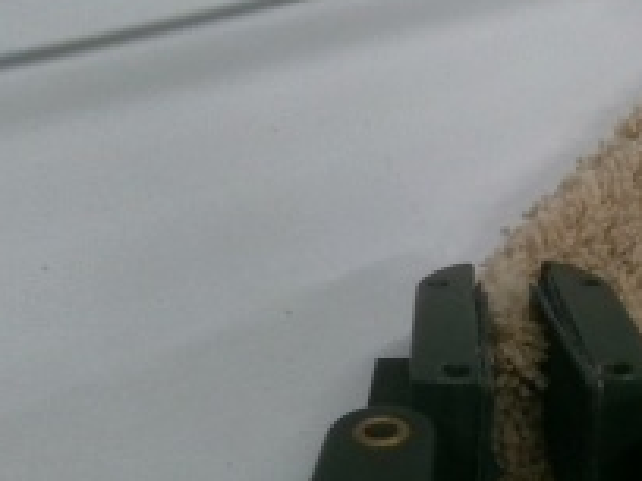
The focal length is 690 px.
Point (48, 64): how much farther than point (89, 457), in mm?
34
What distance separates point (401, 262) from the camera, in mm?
120
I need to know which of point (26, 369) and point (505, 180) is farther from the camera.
point (505, 180)
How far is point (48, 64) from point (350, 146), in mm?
57
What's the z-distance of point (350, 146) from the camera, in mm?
131
